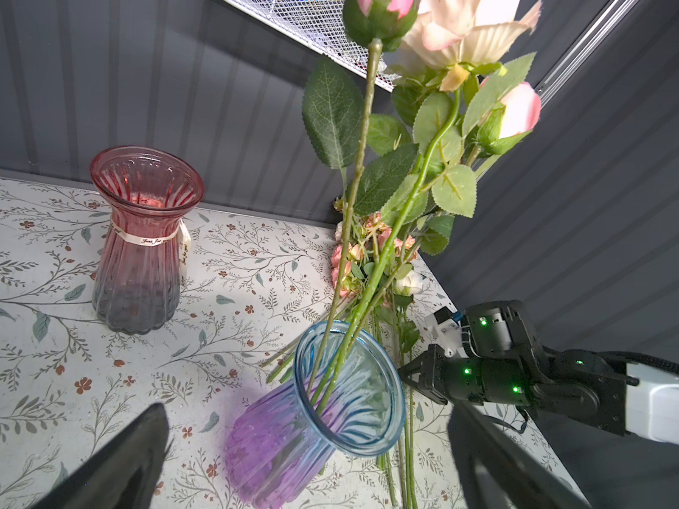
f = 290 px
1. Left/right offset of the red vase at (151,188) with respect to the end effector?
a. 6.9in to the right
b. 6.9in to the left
b.
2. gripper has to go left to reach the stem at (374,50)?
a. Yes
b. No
b.
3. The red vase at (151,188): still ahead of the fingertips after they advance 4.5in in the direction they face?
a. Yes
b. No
a.
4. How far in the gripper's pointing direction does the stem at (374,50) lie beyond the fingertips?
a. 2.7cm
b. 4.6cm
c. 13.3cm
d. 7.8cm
c.
